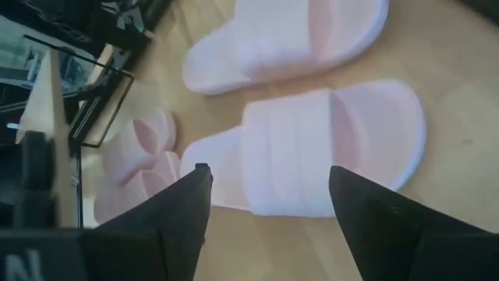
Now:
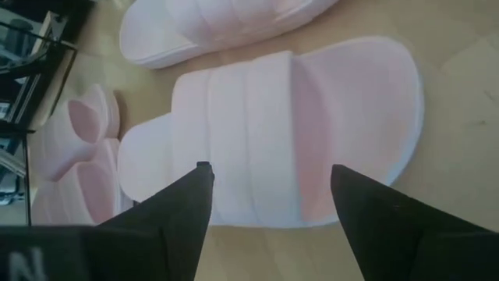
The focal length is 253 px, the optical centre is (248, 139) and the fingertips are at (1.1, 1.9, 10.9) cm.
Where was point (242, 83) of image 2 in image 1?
[295, 111]
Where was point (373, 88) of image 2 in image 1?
[389, 116]
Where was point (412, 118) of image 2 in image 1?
[416, 138]
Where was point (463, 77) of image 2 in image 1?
[454, 110]
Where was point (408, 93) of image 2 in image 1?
[414, 120]
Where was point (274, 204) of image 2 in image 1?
[317, 197]
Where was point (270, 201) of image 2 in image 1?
[314, 195]
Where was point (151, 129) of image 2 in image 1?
[210, 144]
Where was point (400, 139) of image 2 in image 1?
[407, 153]
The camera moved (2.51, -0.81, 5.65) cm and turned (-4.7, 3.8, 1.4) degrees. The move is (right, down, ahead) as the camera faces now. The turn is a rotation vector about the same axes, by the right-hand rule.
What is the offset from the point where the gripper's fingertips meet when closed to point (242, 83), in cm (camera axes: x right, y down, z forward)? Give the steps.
Same point in image 1: (295, 111)
Lens distortion: small
With the camera's turn undone = (295, 111) rotated by (4.7, -3.8, -1.4) degrees = (277, 89)
Shift in x = 277 − 242 = 35 px
Pixels from centre = 277 − 248 = 29 px
Depth = (focal length × move right − pixels from centre × move ahead) ÷ shift = (253 × 2.51 − 29 × 5.65) ÷ 35 = (635.03 − 163.85) ÷ 35 = 471.18 ÷ 35 = 13.5 cm
Right of the camera = (x − centre x) × depth ÷ focal length = (242 − 248) × 13.5 ÷ 253 = -0.3 cm
Down from the camera = (y − centre y) × depth ÷ focal length = (83 − 139) × 13.5 ÷ 253 = -3.0 cm
Offset = (right, down, depth) − fingertips = (-0.3, -3.0, 13.5) − (1.1, 1.9, 10.9) = (-1.4, -4.9, 2.6) cm
Between the fingers? no
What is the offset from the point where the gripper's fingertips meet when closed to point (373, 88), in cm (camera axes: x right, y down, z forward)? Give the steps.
Same point in image 1: (389, 116)
Lens distortion: small
With the camera's turn undone = (389, 116) rotated by (4.7, -3.8, -1.4) degrees = (368, 93)
Shift in x = 368 − 373 = -5 px, too small to triangulate
Depth by eye ≈ 12.9 cm
Right of the camera = (x − centre x) × depth ÷ focal length = (373 − 248) × 12.9 ÷ 253 = 6.4 cm
Down from the camera = (y − centre y) × depth ÷ focal length = (88 − 139) × 12.9 ÷ 253 = -2.6 cm
Offset = (right, down, depth) − fingertips = (6.4, -2.6, 12.9) − (1.1, 1.9, 10.9) = (5.3, -4.5, 2.0) cm
Between the fingers? no
